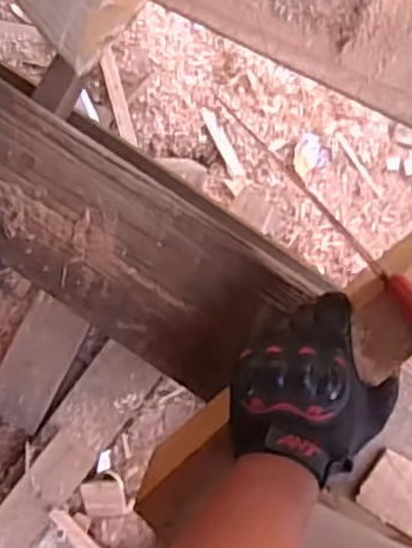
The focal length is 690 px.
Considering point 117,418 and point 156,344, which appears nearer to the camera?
point 156,344

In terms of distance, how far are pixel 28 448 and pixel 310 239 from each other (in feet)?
2.187

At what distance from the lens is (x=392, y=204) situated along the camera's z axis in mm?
1420

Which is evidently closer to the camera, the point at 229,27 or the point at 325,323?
the point at 325,323

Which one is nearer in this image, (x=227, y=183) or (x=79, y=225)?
(x=79, y=225)

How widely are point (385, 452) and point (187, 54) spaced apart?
3.059ft

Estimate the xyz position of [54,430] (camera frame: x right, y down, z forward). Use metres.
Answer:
(-0.287, 0.293, 1.330)

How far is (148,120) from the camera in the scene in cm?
129.6

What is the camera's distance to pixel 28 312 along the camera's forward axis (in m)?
1.333

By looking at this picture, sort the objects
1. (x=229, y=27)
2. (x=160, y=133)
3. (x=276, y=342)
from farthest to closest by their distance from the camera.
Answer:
1. (x=160, y=133)
2. (x=229, y=27)
3. (x=276, y=342)

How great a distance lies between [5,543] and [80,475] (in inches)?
7.73

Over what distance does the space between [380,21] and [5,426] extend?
1065 millimetres

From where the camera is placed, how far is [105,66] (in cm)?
126.4

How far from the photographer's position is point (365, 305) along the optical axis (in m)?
0.547

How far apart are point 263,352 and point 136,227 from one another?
210mm

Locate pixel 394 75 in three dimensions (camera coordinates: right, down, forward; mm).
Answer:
(175, -184, 630)

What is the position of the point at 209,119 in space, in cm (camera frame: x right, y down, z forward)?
(0.7, -30.3, 133.1)

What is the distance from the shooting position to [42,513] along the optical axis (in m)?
1.341

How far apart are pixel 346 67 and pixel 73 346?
875 mm

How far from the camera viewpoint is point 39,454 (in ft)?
4.339

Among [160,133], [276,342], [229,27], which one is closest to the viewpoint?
[276,342]

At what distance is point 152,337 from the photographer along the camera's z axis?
2.256 ft

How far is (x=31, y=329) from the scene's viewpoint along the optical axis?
1.332m
